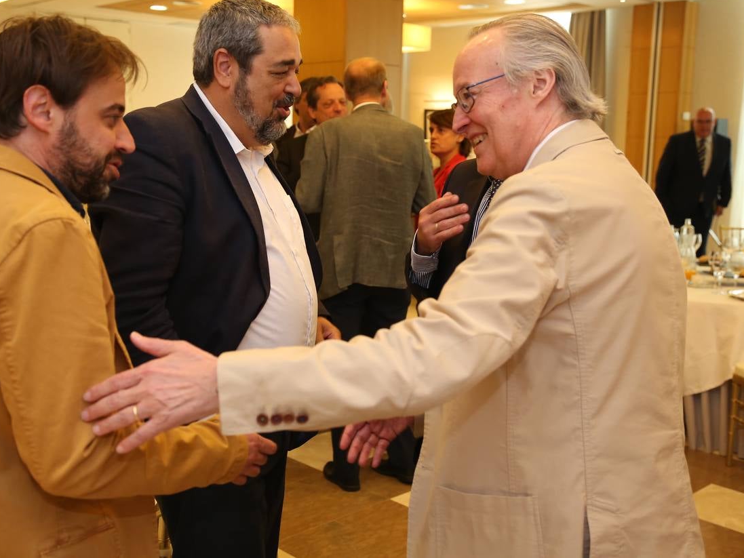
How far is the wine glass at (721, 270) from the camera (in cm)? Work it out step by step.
Edge pixels: (723, 249), (716, 286)
Physical span ≈ 22.1 cm
Span in pixels = √((723 - 716)² + (286 - 249)²) = 38 px
Focal length ≈ 800 px
Depth = focal length · physical span / span in pixels = 800 · 22.1 / 38 = 465.3 cm
